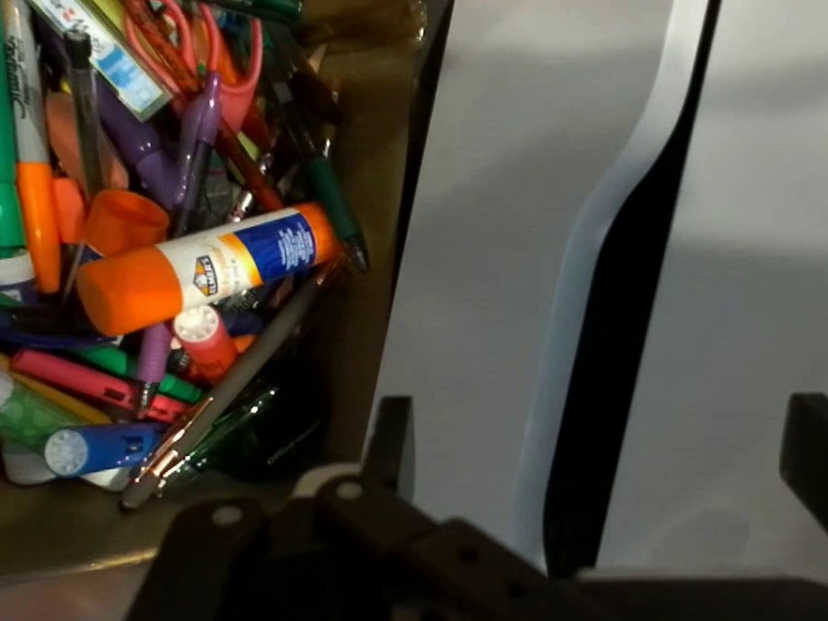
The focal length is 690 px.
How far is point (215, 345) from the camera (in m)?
0.28
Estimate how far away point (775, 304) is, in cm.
18.1
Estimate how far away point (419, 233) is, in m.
0.27
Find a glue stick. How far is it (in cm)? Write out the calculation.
Pixel: (211, 267)
Edges: (82, 305), (330, 222)
Apparent size = √((330 − 82)² + (305 − 222)²) = 262 px
True size ≈ 10.1 cm
Distance from the camera = focal length × true size / apparent size = 690 × 10.1 / 262 = 26.6 cm
